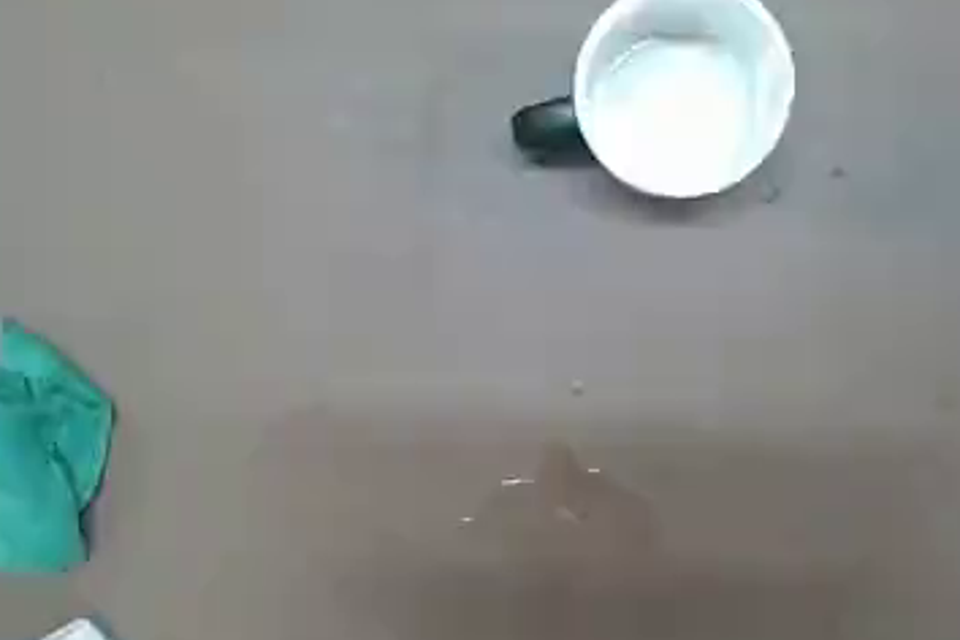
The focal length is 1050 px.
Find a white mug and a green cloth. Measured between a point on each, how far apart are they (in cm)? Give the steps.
White mug: pixel (684, 74), depth ~ 52.1 cm
Green cloth: pixel (42, 418), depth ~ 55.7 cm
Gap across the image ~ 37.7 cm
Depth gap = 55.7 - 52.1 = 3.6 cm
Distance = sqrt(gap across the image**2 + depth gap**2) = sqrt(37.7**2 + 3.6**2) = 37.9 cm
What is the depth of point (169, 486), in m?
0.592
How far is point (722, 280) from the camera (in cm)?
55.3
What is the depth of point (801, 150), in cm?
53.8
